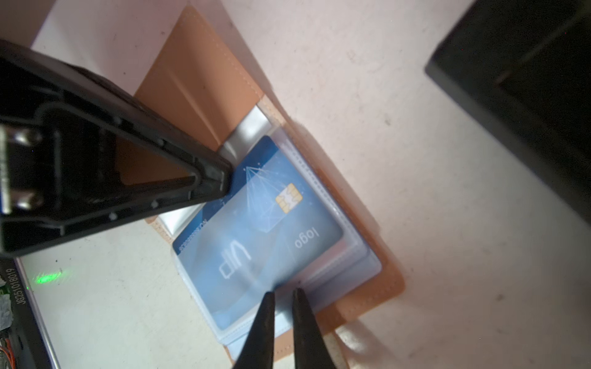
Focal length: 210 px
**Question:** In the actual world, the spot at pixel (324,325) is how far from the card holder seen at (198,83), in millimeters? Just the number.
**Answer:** 131

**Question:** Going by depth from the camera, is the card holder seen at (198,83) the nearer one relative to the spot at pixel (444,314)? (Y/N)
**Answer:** N

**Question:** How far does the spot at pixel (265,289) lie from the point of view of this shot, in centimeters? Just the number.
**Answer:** 10.0

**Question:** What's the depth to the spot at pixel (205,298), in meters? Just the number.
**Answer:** 0.114

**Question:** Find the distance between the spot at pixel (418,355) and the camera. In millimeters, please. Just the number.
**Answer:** 85

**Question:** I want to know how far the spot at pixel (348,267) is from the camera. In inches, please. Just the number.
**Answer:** 3.4

